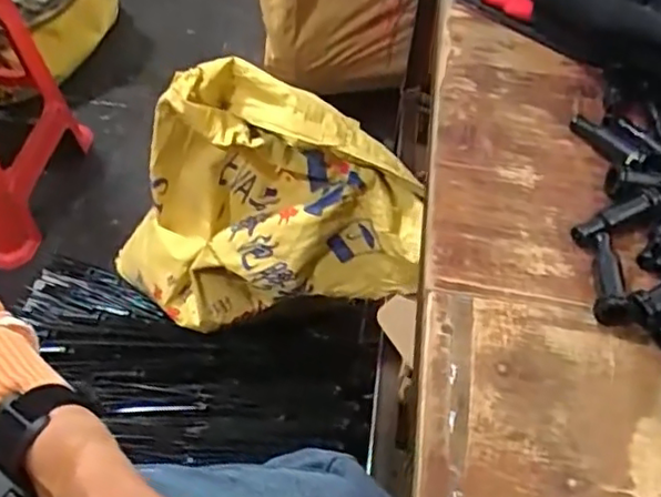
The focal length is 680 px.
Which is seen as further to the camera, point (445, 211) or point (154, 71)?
point (154, 71)

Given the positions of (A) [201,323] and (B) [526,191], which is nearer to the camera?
(B) [526,191]

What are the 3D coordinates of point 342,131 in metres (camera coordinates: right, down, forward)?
(0.015, -0.152, 0.886)

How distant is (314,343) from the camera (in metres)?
1.220

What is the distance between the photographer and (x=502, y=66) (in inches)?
23.51

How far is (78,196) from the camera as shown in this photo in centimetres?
143.8

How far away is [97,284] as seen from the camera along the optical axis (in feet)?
4.210

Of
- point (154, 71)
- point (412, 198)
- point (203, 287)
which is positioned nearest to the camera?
point (412, 198)

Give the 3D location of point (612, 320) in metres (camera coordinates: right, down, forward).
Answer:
(0.178, 0.045, 0.430)

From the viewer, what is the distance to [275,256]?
972 mm

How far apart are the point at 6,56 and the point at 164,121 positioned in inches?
29.40

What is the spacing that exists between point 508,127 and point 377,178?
0.357m

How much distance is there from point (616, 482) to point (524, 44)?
389 mm

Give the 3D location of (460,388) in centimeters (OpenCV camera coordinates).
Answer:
(7.8, 8.4, 40.7)

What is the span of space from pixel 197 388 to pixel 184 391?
0.82 inches

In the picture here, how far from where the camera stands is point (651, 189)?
486mm

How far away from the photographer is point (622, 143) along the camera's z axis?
0.522 metres

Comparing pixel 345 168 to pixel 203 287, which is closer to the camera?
pixel 345 168

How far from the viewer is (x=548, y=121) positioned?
55.0 cm

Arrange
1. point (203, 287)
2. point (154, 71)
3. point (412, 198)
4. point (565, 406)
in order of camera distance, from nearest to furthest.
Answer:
point (565, 406)
point (412, 198)
point (203, 287)
point (154, 71)

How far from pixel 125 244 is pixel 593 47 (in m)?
0.969

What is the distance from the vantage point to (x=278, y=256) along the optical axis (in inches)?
38.17

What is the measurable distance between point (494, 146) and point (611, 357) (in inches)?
7.48
